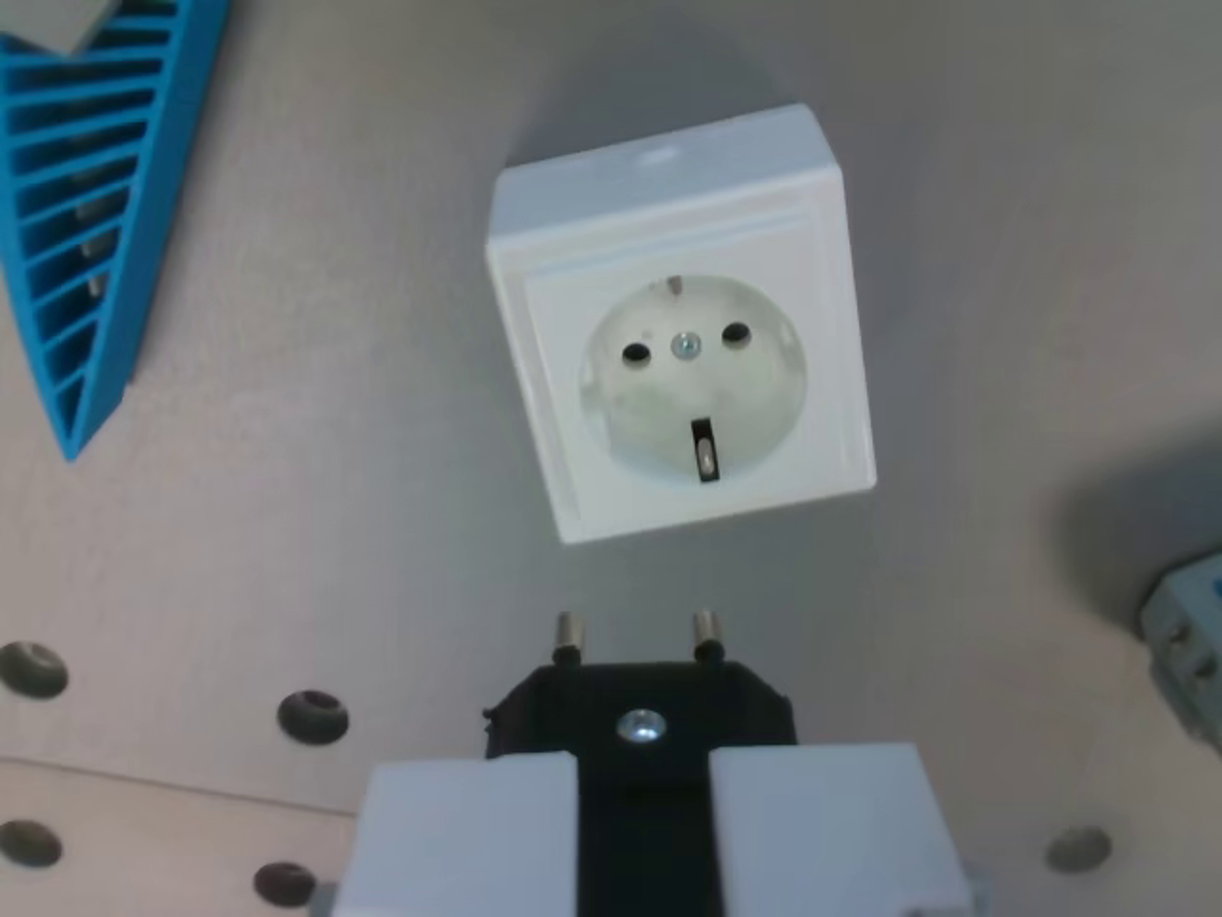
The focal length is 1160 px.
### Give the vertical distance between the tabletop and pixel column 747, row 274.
5.2cm

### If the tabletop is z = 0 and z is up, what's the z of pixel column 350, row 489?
0.0cm

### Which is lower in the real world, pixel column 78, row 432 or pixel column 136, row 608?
Pixel column 136, row 608

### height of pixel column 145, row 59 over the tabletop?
2.9cm

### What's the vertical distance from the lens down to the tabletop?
23.8cm

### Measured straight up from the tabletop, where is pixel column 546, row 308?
5.0cm

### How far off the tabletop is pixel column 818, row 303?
5.1cm

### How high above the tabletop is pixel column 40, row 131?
3.2cm

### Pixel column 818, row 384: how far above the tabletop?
5.1cm

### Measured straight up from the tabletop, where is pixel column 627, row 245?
4.9cm

